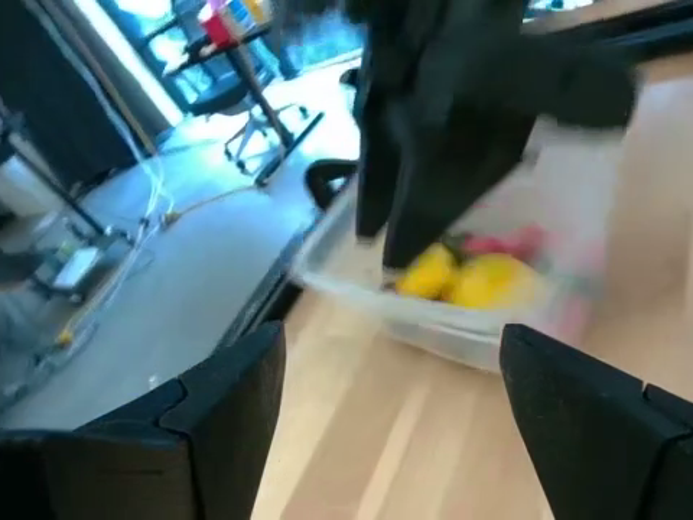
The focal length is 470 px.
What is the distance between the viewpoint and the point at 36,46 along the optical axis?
353.5 centimetres

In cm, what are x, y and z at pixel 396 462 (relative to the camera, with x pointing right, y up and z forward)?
(2.9, -12.0, 27.4)

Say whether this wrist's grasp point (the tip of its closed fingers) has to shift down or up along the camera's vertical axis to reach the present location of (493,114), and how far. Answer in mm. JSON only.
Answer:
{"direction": "up", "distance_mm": 75}

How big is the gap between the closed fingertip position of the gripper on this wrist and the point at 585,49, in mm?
110

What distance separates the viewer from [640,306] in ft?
0.886

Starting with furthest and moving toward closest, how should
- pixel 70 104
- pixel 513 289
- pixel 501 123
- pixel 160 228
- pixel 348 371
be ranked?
1. pixel 70 104
2. pixel 160 228
3. pixel 348 371
4. pixel 513 289
5. pixel 501 123

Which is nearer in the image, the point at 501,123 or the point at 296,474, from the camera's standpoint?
the point at 501,123

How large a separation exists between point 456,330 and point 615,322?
0.108 meters

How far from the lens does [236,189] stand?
2.915 metres

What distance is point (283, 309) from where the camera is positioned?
423mm

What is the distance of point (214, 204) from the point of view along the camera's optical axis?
293.2 centimetres

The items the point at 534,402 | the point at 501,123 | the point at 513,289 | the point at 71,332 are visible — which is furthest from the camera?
the point at 71,332

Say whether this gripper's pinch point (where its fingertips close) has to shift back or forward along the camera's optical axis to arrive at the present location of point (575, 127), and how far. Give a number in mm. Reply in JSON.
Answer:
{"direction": "forward", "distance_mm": 39}

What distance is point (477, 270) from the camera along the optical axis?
30.6cm

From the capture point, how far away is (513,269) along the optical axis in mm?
297

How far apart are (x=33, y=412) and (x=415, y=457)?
8.209ft

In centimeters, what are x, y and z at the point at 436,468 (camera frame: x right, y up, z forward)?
(5.1, -11.8, 26.1)

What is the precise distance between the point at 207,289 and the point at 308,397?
200.1cm

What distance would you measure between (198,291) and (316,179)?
187.7cm

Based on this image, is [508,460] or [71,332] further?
[71,332]

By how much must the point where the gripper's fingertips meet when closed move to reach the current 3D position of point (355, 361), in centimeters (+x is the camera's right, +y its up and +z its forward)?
(-0.5, -5.5, 23.6)

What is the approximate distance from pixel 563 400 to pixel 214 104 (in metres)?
3.115

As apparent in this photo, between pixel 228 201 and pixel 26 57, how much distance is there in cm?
217.2

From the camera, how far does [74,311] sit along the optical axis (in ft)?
9.087

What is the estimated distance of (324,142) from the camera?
2761mm

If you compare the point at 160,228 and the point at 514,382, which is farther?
the point at 160,228

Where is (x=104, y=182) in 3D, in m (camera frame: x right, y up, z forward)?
(-2.271, 0.725, 4.412)
